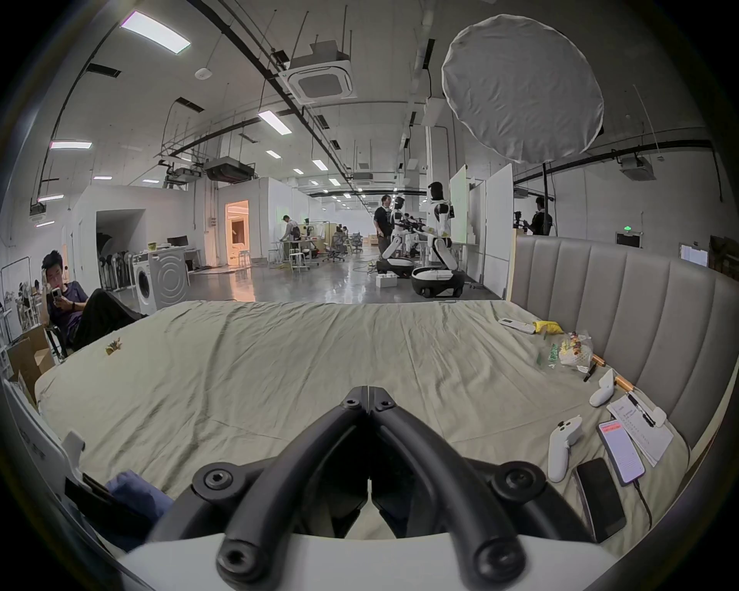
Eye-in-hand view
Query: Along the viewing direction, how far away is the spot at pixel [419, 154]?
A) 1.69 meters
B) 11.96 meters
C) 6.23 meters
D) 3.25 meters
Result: C)
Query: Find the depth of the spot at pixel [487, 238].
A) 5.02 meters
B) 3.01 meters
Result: B)
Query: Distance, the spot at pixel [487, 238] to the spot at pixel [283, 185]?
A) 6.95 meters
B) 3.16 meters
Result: A)
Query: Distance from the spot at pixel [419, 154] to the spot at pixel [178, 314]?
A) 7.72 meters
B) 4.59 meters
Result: A)
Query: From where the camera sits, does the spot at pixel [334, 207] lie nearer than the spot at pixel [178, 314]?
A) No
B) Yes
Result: A)
